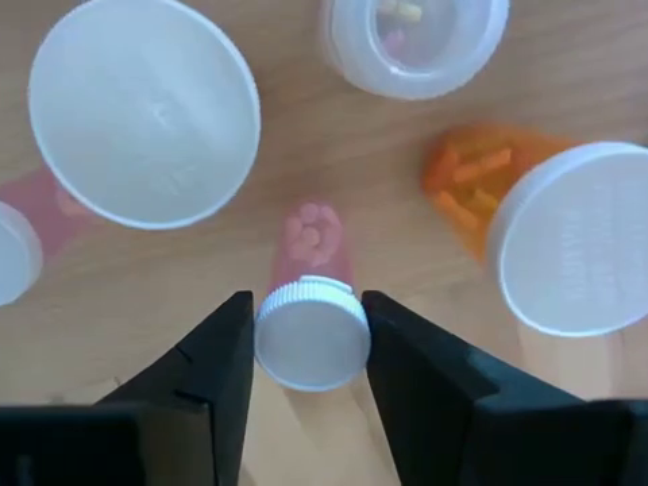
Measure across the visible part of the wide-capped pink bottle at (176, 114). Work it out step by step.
Physical size ≈ 4.4 cm
Edge pixels: (30, 114), (259, 114)
Apparent size = 259 − 30 = 229 px
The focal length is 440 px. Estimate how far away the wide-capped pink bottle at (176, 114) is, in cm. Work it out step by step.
Distance = focal length × physical size ÷ apparent size = 440 × 4.4 ÷ 229 = 8.5 cm
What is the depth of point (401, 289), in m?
0.17
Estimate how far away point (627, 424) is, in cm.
3.8
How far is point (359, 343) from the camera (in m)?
0.10
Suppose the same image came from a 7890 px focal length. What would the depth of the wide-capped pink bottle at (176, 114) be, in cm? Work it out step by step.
Distance = focal length × physical size ÷ apparent size = 7890 × 4.4 ÷ 229 = 151.6 cm
